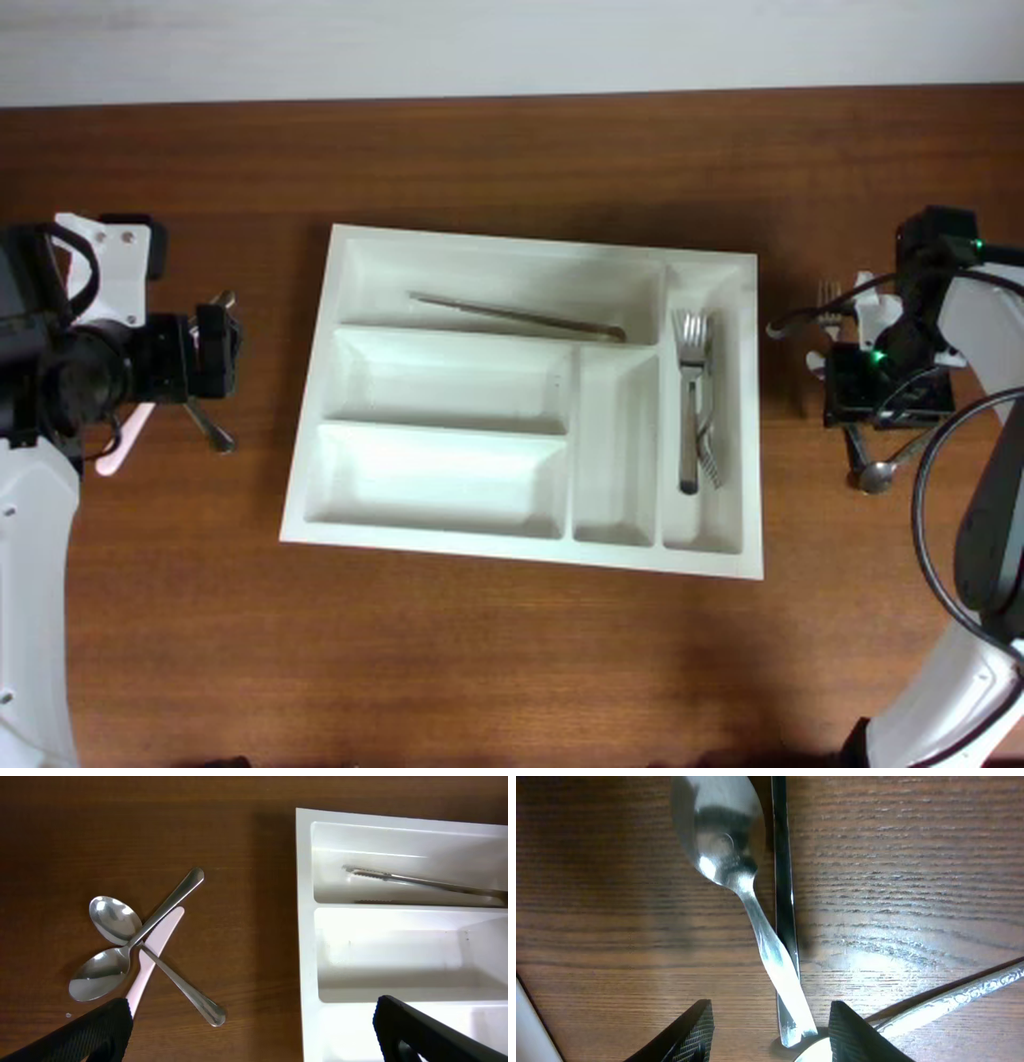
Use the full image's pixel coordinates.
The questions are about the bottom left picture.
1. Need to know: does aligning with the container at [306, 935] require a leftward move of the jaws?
no
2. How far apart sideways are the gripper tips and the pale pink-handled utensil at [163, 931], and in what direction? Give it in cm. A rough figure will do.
Maybe 10 centimeters to the left.
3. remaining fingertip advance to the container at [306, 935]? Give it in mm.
158 millimeters.
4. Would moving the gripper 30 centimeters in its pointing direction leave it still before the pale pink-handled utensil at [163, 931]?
no
